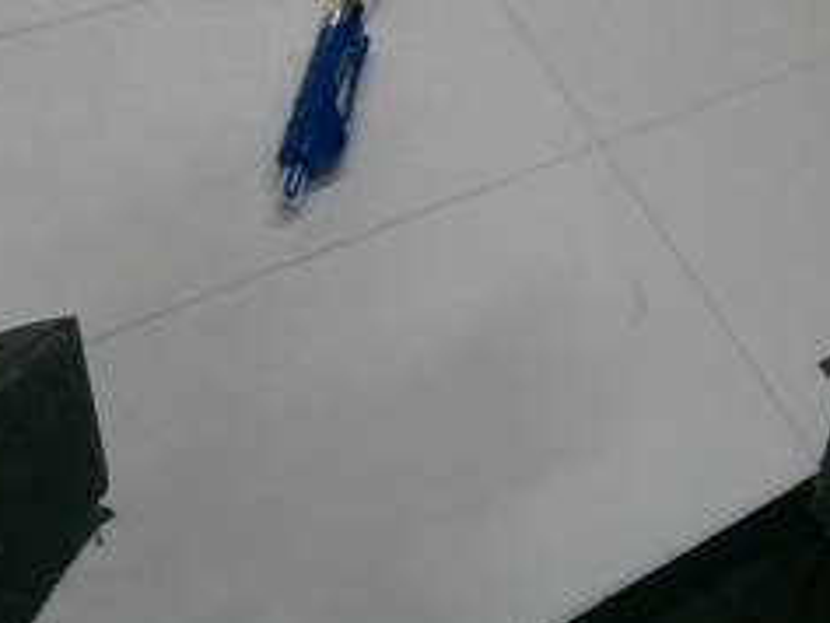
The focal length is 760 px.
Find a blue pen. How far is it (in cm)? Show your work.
Position in the image: (320, 127)
Edge pixels: (298, 92), (351, 110)
Apparent span = √((351 − 298)² + (110 − 92)²) = 56 px
Physical span ≈ 1.5 cm
Depth = focal length × physical span ÷ apparent span = 760 × 1.5 ÷ 56 = 20.4 cm
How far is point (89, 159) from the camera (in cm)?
19.2
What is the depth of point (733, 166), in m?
0.223
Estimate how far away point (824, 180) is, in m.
0.226
